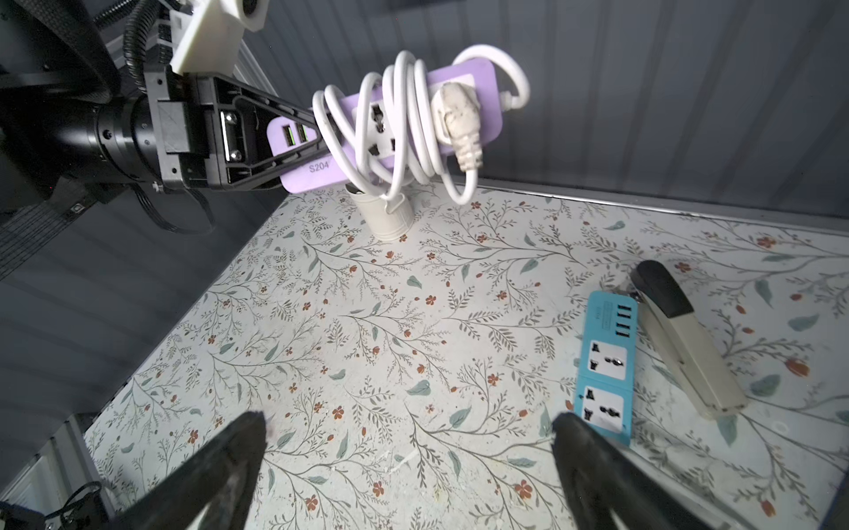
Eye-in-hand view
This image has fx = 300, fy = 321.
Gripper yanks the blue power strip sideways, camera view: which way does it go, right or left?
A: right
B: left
B: left
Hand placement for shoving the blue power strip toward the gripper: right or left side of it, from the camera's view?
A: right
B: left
A: right
